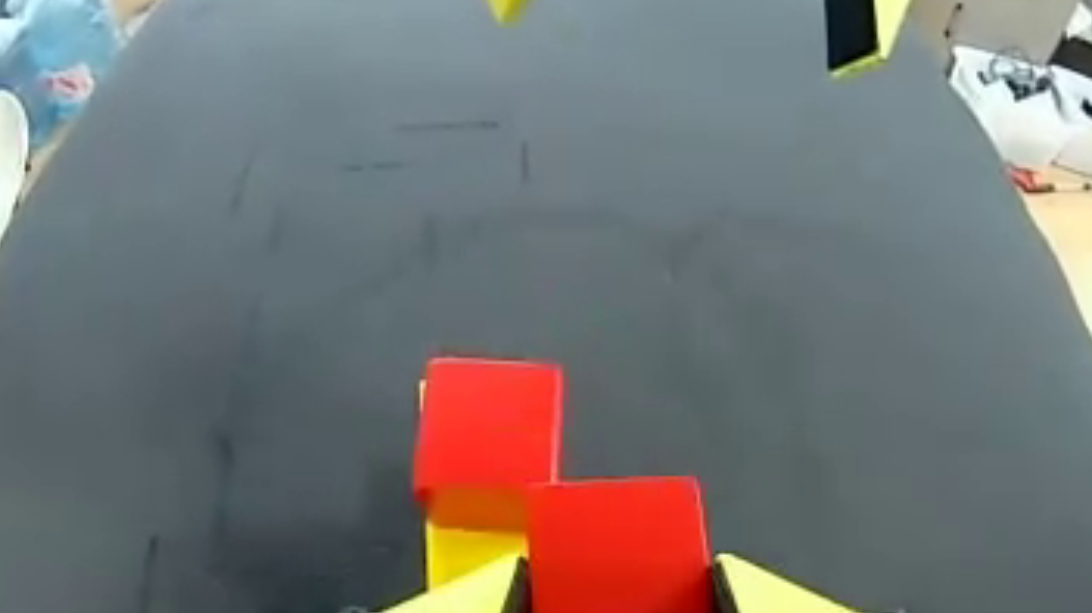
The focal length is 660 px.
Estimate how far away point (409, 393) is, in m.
0.27
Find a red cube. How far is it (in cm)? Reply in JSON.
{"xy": [620, 552], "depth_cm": 10.8}
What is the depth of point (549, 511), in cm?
11.1
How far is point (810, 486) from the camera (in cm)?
26.3
